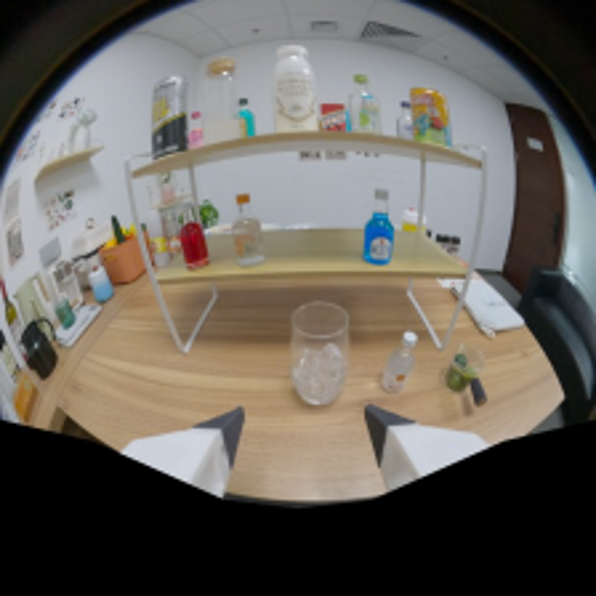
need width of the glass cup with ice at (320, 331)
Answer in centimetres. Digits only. 6.1
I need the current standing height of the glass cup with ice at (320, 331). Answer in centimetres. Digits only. 13.5
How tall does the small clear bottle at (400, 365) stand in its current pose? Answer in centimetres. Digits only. 10.0
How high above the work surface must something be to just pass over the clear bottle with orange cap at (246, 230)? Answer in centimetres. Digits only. 25.3
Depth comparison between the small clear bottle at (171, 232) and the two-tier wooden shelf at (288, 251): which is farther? small clear bottle
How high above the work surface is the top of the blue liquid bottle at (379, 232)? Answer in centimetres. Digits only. 25.3
